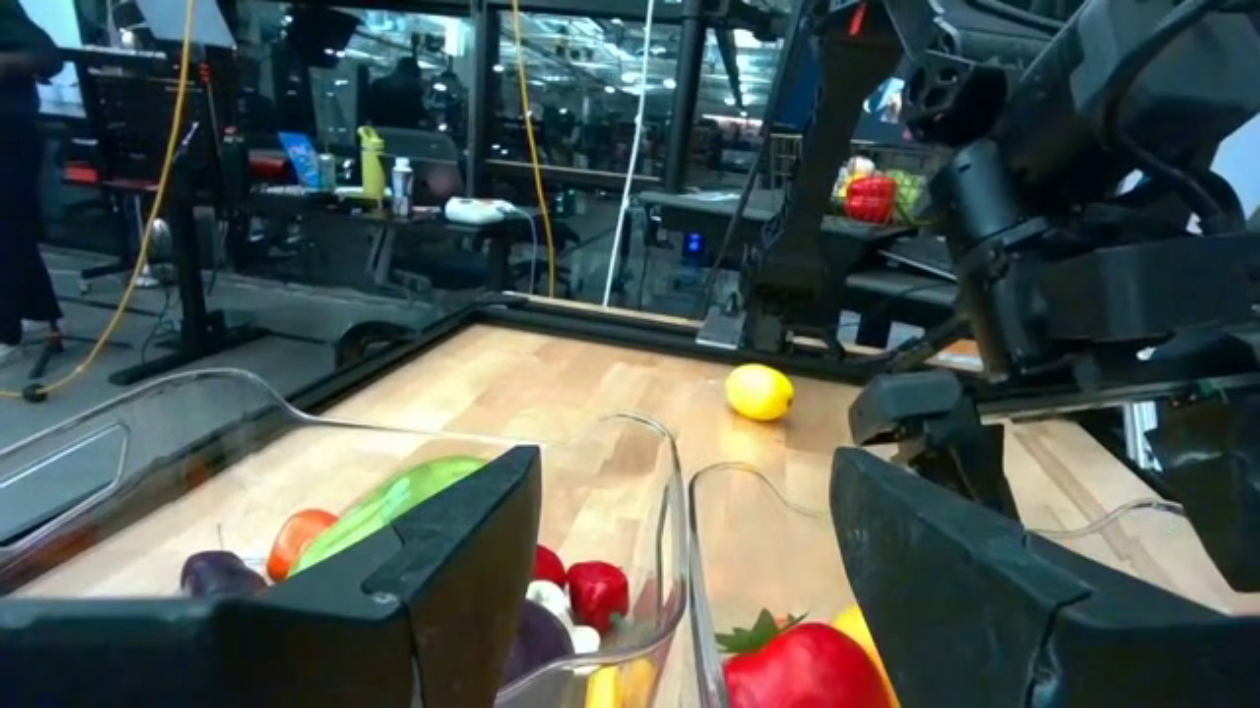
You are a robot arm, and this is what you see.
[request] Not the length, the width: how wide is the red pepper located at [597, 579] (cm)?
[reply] approx. 2.8 centimetres
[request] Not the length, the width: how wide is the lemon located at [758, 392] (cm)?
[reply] approx. 5.9 centimetres
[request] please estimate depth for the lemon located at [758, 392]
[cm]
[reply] approx. 58.3 centimetres
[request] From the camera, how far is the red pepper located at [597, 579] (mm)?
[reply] approx. 322 millimetres
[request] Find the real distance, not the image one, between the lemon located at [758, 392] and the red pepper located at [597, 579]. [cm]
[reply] approx. 30.4 centimetres
